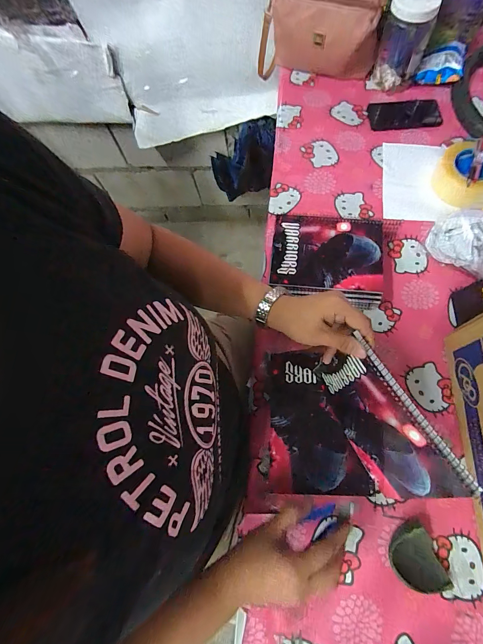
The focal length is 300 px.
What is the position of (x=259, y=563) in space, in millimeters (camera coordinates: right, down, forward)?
(22, 255, 309)

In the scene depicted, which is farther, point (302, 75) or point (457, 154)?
point (302, 75)

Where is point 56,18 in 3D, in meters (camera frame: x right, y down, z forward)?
(-0.463, -0.779, 0.866)

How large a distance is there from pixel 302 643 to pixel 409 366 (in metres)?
0.428

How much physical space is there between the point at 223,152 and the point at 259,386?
95.4cm

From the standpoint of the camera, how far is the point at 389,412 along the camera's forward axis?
324mm

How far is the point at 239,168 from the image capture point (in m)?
1.105

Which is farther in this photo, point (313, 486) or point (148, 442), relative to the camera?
point (313, 486)

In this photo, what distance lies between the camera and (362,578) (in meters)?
0.401

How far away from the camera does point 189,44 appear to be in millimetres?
889

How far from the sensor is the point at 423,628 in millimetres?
375

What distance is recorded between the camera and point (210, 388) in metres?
0.292

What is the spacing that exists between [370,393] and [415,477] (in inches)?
4.27

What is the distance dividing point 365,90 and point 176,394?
873 millimetres

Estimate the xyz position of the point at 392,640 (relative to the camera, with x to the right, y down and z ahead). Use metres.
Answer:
(0.207, 0.434, 0.377)

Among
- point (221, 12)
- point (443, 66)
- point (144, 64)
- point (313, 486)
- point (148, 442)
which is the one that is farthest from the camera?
point (144, 64)

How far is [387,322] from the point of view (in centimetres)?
53.0

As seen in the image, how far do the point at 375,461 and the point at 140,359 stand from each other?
32.6 cm

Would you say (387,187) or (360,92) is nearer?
(387,187)

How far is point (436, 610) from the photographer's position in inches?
14.91

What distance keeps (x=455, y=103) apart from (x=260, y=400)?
0.825 m

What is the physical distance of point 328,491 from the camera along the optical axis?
399mm

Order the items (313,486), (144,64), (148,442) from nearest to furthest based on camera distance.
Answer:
1. (148,442)
2. (313,486)
3. (144,64)
